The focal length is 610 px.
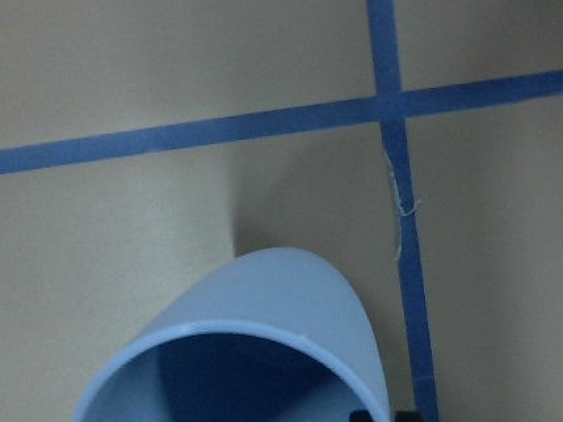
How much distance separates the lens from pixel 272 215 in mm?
251

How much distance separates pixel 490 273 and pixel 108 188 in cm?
16.1

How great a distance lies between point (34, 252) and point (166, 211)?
60 mm

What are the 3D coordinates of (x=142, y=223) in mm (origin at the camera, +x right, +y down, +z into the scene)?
(-57, 5, 259)

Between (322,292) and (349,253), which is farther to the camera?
(349,253)

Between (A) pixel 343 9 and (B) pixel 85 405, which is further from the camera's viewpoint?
(A) pixel 343 9

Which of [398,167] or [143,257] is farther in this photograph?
[143,257]

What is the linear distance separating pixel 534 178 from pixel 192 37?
144mm

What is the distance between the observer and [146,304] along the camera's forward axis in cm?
26.7

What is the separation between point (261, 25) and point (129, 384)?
0.137m

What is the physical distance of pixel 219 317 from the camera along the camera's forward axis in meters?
0.146

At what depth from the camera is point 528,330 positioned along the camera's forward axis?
247 millimetres

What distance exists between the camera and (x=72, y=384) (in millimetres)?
281

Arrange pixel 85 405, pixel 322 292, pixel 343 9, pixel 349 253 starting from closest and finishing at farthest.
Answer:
pixel 85 405 < pixel 322 292 < pixel 343 9 < pixel 349 253

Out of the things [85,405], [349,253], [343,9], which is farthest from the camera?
[349,253]

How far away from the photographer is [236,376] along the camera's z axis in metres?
0.241

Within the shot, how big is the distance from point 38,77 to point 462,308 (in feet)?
0.637

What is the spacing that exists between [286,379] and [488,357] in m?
0.087

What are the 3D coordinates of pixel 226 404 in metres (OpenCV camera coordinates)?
(-0.020, 0.071, 0.224)

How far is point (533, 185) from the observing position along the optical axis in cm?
23.4

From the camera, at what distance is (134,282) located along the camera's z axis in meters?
0.266

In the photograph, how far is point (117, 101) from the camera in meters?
0.248

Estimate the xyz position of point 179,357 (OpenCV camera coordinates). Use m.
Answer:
(-0.036, 0.051, 0.215)
